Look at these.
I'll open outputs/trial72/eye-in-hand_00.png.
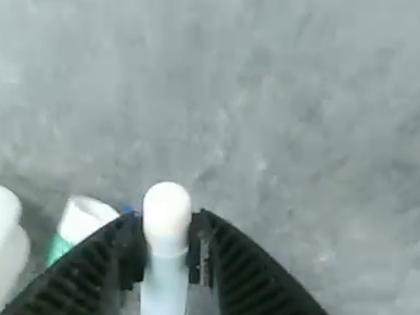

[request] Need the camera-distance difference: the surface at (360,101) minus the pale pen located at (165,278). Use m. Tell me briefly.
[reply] 0.039m farther.
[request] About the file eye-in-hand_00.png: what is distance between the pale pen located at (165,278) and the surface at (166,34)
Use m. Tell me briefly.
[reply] They're about 0.084m apart.
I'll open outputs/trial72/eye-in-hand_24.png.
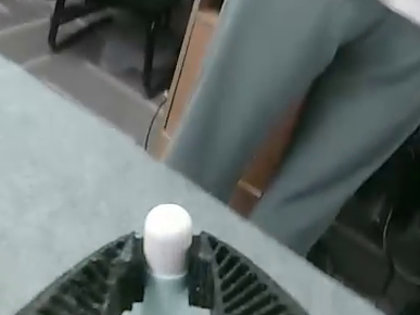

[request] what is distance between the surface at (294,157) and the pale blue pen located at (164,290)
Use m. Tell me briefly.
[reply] 0.773m or so.
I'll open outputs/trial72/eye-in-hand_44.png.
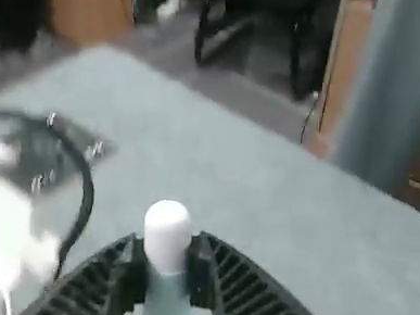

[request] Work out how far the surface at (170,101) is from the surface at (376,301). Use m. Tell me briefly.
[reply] Looks like 0.345m.
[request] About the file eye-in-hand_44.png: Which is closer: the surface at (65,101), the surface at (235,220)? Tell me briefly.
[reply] Pretty sure it's the surface at (235,220).
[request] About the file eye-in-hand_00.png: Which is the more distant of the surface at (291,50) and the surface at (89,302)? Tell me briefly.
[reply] the surface at (291,50)
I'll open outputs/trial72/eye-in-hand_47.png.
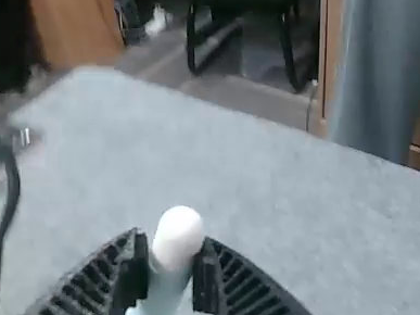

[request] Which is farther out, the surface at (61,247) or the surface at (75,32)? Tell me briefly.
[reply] Probably the surface at (75,32).
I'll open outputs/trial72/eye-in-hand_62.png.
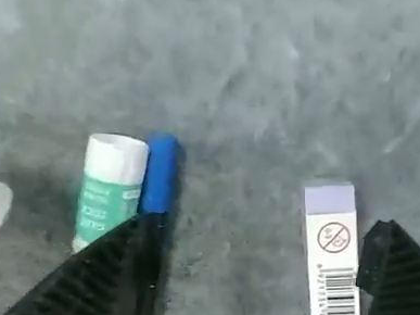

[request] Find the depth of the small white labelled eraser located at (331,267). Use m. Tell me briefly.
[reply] Around 0.155m.
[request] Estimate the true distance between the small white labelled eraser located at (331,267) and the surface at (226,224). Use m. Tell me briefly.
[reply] Estimated: 0.037m.
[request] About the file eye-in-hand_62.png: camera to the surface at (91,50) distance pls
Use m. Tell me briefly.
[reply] Somewhere near 0.165m.
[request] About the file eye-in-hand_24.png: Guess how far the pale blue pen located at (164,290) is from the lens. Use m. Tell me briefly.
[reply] Somewhere near 0.133m.
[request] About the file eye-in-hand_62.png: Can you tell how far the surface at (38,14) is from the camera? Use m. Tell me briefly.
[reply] Depth: 0.165m.
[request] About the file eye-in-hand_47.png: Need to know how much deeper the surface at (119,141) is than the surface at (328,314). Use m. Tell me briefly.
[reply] It's 0.180m deeper.
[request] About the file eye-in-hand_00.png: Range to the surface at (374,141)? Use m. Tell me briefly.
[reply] 0.176m from the camera.
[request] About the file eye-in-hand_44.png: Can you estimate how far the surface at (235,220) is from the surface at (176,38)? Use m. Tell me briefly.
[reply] Around 1.719m.
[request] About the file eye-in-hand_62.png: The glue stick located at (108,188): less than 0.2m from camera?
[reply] Yes.
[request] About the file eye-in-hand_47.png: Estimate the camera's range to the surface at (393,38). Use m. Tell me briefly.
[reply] 0.693m.
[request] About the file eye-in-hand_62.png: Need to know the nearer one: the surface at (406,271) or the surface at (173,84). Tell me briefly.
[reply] The surface at (406,271) is nearer the lens.
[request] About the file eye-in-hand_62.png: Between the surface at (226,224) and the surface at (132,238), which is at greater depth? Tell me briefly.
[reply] The surface at (226,224) is further away.
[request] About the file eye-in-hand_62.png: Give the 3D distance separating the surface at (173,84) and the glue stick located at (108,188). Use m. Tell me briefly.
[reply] Looks like 0.041m.
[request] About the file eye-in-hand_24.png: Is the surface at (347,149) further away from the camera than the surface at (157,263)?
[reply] Yes.
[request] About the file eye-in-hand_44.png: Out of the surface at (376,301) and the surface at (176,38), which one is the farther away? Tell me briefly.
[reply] My answer is the surface at (176,38).
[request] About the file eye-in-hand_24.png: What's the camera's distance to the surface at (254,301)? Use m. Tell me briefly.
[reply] Estimated at 0.103m.
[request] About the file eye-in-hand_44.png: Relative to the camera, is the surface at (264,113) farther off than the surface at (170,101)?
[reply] Yes.
